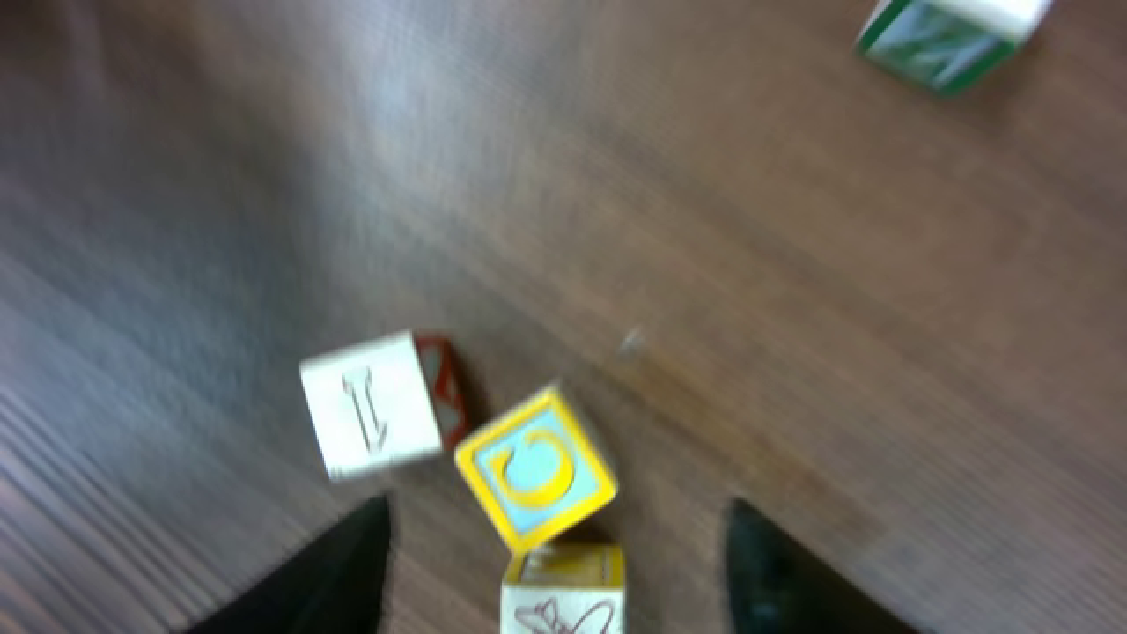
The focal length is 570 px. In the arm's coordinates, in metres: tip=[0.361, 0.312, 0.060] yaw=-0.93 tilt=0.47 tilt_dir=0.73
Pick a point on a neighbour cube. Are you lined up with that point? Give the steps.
Neighbour cube: at (566, 580)
Where the gripper would land: (565, 472)
Offset right in the image ~ 0.000 m
Offset up in the image ~ -0.027 m
Image right, in the arm's axes = (cos(yaw), sin(yaw)) = (cos(-0.93), sin(-0.93)) = (0.598, -0.802)
Image up, in the arm's axes = (-sin(yaw), cos(yaw)) = (0.802, 0.598)
Move = offset right * image right + offset up * image up = 0.000 * (0.598, -0.802) + (-0.027) * (0.802, 0.598) = (-0.022, -0.016) m
New position = tip + move = (0.361, 0.312) + (-0.022, -0.016) = (0.339, 0.296) m
Distance to move = sqrt((-0.022)**2 + (-0.016)**2) = 0.027 m
Lined up (within 0.02 m)? 0.027 >= 0.02, so no
